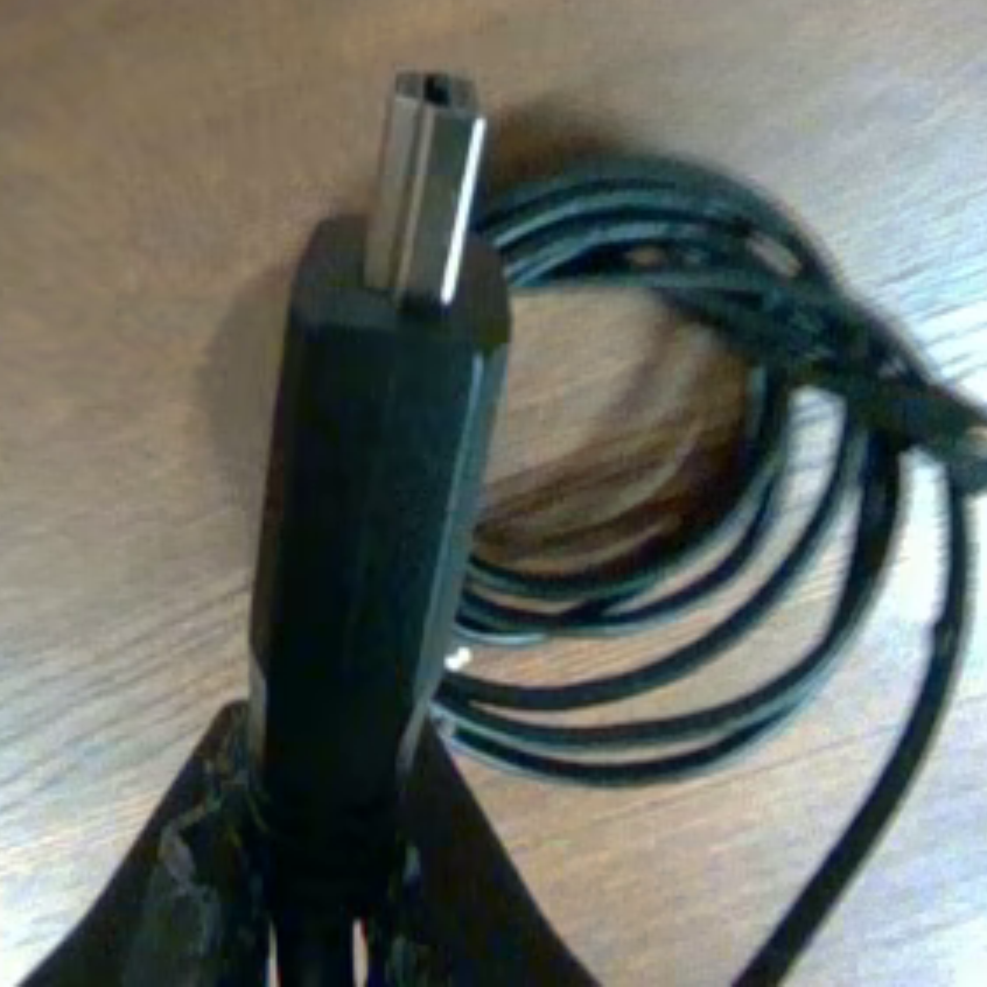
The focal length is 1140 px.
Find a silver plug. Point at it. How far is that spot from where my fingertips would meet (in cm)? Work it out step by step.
Where the fingertips would meet: pixel (330, 761), depth ≈ 9.5 cm
Silver plug: pixel (435, 127), depth ≈ 6.5 cm
Ahead = object depth - fingertip depth = 6.5 - 9.5 = -3.0 cm
Right of the fingertips ≈ 0.6 cm
Down from the fingertips ≈ -4.7 cm
Distance = sqrt(ahead^2 + right^2 + down^2) = sqrt((-3.0)^2 + 0.6^2 + (-4.7)^2) = 5.6 cm
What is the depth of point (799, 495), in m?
0.276
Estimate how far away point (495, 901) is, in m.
0.063
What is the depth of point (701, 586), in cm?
27.1
